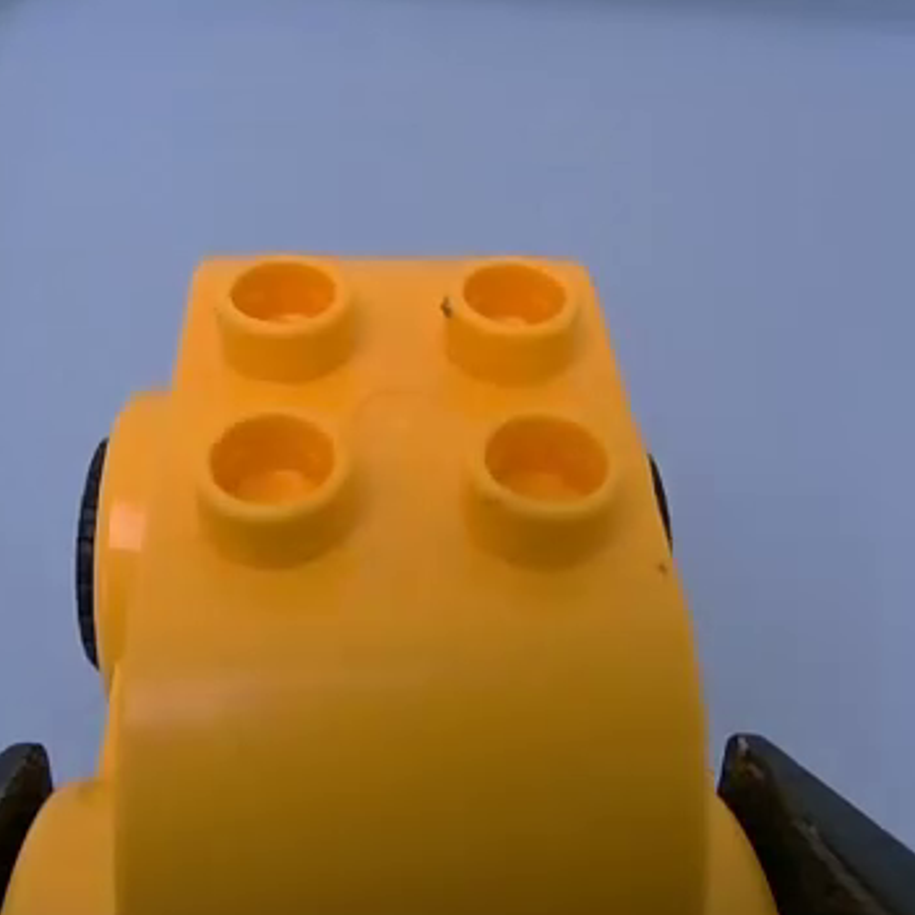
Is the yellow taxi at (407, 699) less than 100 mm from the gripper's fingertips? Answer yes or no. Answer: yes
